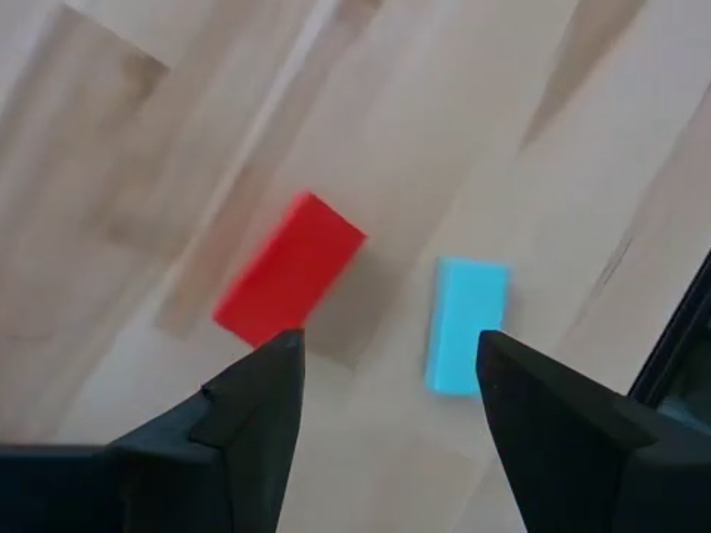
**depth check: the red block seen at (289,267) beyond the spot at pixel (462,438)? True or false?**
False.

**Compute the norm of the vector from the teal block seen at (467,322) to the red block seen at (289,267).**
9.0 cm.

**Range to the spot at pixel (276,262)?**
18.3 cm.

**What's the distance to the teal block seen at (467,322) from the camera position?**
22.2 cm.

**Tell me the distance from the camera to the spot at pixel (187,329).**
20.7 cm.

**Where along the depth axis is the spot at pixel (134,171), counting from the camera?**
19.6 cm.

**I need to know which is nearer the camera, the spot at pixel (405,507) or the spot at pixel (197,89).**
The spot at pixel (197,89).

